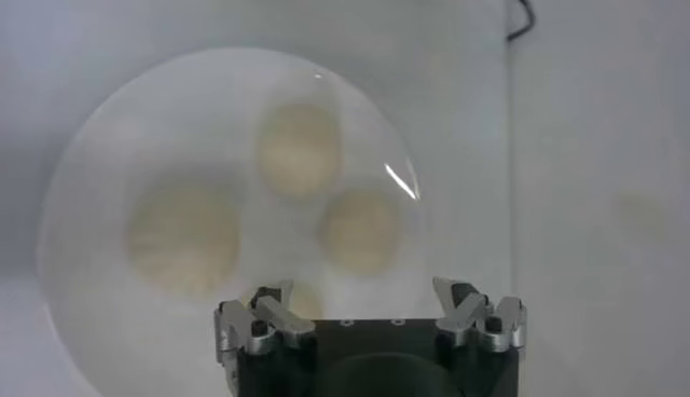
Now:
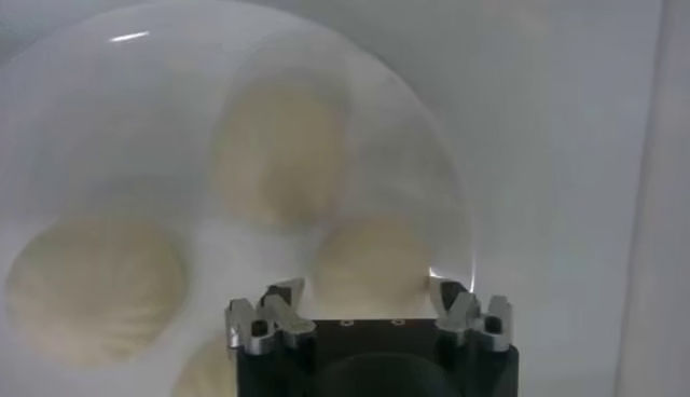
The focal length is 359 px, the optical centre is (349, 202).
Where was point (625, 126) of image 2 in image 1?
[495, 140]
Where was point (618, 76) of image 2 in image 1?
[487, 109]
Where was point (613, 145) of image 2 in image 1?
[490, 151]
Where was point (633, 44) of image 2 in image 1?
[492, 91]
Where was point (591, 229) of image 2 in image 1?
[485, 205]
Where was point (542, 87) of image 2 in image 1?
[446, 114]
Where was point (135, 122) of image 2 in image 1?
[204, 127]
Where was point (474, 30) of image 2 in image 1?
[405, 78]
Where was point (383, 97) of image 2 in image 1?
[358, 116]
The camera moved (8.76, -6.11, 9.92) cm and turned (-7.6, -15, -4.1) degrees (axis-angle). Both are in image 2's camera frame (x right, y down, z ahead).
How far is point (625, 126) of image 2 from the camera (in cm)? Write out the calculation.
Same point in image 1: (495, 140)
Lens distortion: small
With the camera's turn undone = (495, 140) rotated by (7.6, 15, 4.1) degrees = (636, 91)
Disparity in y = 91 − 126 = -35 px
Pixels from centre = 91 − 202 = -111 px
Depth = (focal length × move down − pixels from centre × move ahead) ÷ disparity = (359 × (-6.11) − (-111) × 9.92) ÷ (-35) = (-2193.49 − (-1101.12)) ÷ (-35) = -1092.37 ÷ (-35) = 31.2 cm
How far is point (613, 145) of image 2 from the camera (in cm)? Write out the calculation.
Same point in image 1: (490, 151)
Lens distortion: small
With the camera's turn undone = (490, 151) rotated by (7.6, 15, 4.1) degrees = (627, 105)
Disparity in y = 105 − 145 = -40 px
Pixels from centre = 105 − 202 = -97 px
Depth = (focal length × move down − pixels from centre × move ahead) ÷ disparity = (359 × (-6.11) − (-97) × 9.92) ÷ (-40) = (-2193.49 − (-962.24)) ÷ (-40) = -1231.25 ÷ (-40) = 30.8 cm
